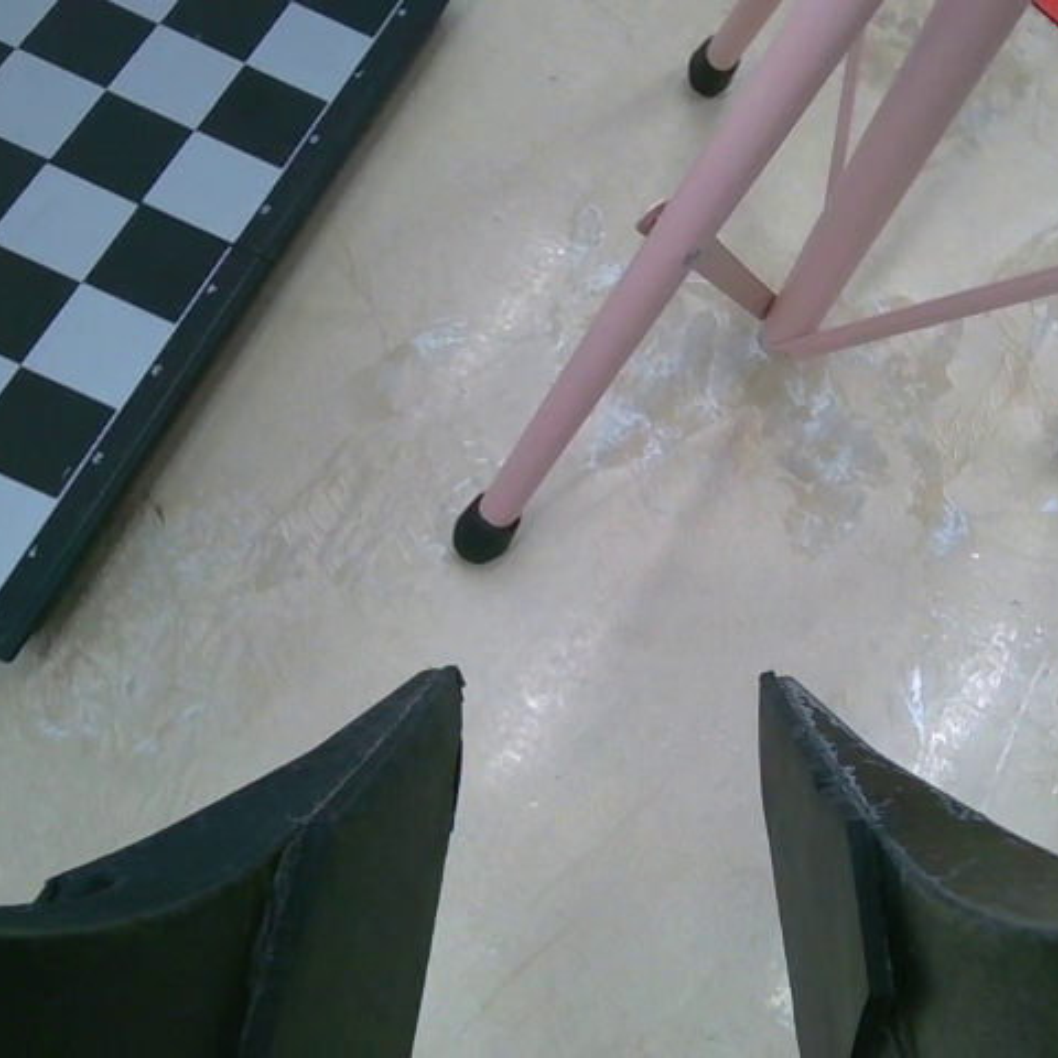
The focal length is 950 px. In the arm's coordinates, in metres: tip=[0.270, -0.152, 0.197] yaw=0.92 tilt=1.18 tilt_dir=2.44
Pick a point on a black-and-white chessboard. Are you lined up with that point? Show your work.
Black-and-white chessboard: at (16, 175)
Where the gripper would land if it went straight down: (559, 785)
Error right in the image: about -0.199 m
Error up in the image: about 0.203 m
Image right, in the arm's axes = (cos(yaw), sin(yaw)) = (cos(0.92), sin(0.92)) = (0.606, 0.796)
Image up, in the arm's axes = (-sin(yaw), cos(yaw)) = (-0.796, 0.606)
Move = error right * image right + error up * image up = -0.199 * (0.606, 0.796) + 0.203 * (-0.796, 0.606) = (-0.282, -0.035) m
Target = tip + move = (0.270, -0.152) + (-0.282, -0.035) = (-0.012, -0.187) m
Distance to move = sqrt((-0.282)^2 + (-0.035)^2) = 0.284 m
Lined up (within 0.02 m)? 0.284 >= 0.02, so no
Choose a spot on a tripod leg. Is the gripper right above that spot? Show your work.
Tripod leg: at (796, 67)
Where the gripper would land if it went straight down: (559, 785)
Error right in the image: about 0.033 m
Error up in the image: about 0.118 m
Image right, in the arm's axes = (cos(yaw), sin(yaw)) = (cos(0.92), sin(0.92)) = (0.606, 0.796)
Image up, in the arm's axes = (-sin(yaw), cos(yaw)) = (-0.796, 0.606)
Move = error right * image right + error up * image up = 0.033 * (0.606, 0.796) + 0.118 * (-0.796, 0.606) = (-0.074, 0.098) m
Target = tip + move = (0.270, -0.152) + (-0.074, 0.098) = (0.196, -0.054) m
Distance to move = sqrt((-0.074)^2 + 0.098^2) = 0.123 m
Lined up (within 0.02 m)? 0.123 >= 0.02, so no
